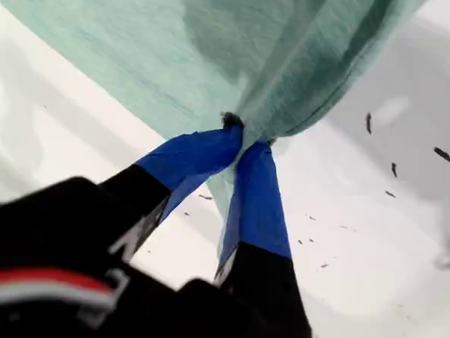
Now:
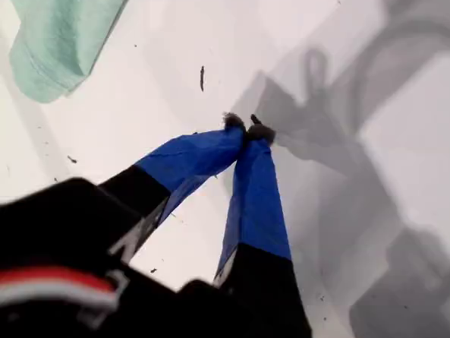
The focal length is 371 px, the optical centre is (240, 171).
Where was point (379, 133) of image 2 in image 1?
out of view
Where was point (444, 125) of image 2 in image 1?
out of view
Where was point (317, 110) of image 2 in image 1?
out of view
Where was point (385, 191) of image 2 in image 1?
out of view
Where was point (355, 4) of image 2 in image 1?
out of view
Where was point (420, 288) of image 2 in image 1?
out of view
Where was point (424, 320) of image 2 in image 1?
out of view
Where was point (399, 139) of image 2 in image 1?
out of view
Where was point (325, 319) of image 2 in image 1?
out of view
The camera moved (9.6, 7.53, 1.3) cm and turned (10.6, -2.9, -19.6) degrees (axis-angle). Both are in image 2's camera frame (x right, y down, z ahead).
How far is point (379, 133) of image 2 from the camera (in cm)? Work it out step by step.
Match in image 1: out of view, so can't triangulate
Depth ≈ 13.2 cm
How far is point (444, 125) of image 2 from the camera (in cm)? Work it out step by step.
Match in image 1: out of view, so can't triangulate
Depth ≈ 11.9 cm
